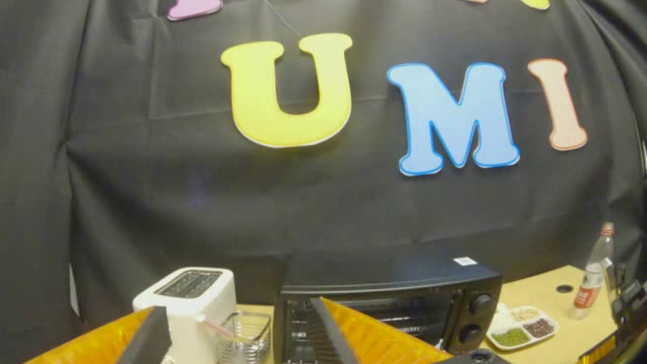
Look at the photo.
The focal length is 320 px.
What's the depth of point x=233, y=99 in this frame? Report lengths in millimetres. Format: JSON
Answer:
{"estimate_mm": 779}
What's the depth of the white toaster at x=189, y=303 in this frame? Report lengths in millimetres. Format: JSON
Answer:
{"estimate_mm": 441}
What's the depth of the black electric oven at x=387, y=298 in this frame? Report lengths in millimetres. Format: JSON
Answer:
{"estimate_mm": 440}
What's the depth of point x=41, y=195 in this frame? Report lengths in millimetres. Format: JSON
Answer:
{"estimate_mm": 572}
What's the depth of point x=451, y=44 in this frame? Report lengths in millimetres. Format: JSON
Answer:
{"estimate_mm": 824}
What's the depth of point x=447, y=240 in this frame? Report lengths in millimetres. Format: JSON
Answer:
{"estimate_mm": 785}
